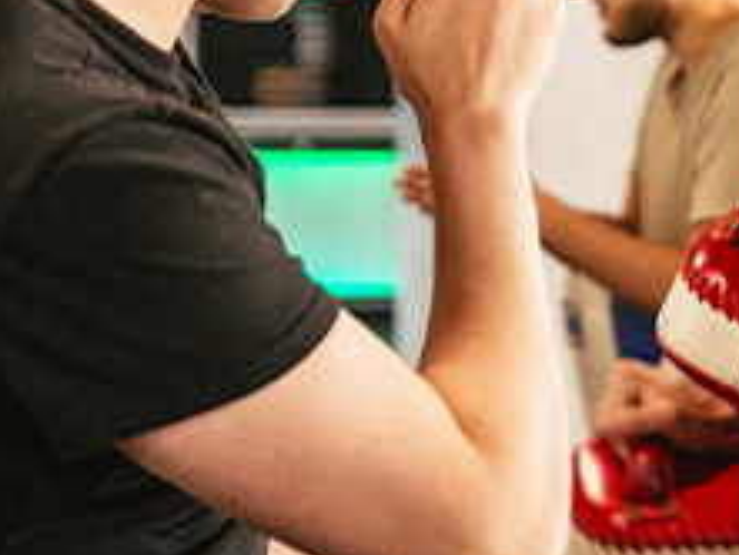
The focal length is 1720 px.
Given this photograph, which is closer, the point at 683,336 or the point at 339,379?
the point at 339,379

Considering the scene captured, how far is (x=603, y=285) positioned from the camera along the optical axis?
98.7 inches

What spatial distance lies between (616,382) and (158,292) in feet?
3.15

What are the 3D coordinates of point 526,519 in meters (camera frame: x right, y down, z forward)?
(0.08, 0.12, 0.88)

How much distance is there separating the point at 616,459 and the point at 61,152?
1025 mm

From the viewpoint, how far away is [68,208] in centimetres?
80

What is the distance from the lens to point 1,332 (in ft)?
2.71

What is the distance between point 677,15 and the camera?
2.62 metres

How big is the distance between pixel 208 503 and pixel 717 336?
0.71m

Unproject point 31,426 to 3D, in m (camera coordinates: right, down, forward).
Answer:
(-0.17, 0.07, 0.87)

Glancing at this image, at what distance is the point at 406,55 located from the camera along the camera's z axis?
0.99m

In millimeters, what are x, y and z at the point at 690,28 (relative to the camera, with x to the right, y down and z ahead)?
(492, -382, 2611)

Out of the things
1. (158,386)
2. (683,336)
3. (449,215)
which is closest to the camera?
(158,386)

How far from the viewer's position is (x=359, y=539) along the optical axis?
2.82ft

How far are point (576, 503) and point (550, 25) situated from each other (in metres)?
0.82

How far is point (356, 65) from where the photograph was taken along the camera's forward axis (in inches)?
220

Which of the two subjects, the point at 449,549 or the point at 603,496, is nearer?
the point at 449,549

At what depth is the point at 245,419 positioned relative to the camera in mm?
821

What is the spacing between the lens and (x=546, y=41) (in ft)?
3.20

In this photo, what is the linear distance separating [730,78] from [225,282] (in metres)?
1.72

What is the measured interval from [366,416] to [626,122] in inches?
175

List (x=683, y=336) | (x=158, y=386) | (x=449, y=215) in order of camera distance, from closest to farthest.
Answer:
(x=158, y=386) → (x=449, y=215) → (x=683, y=336)

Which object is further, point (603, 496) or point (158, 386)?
point (603, 496)
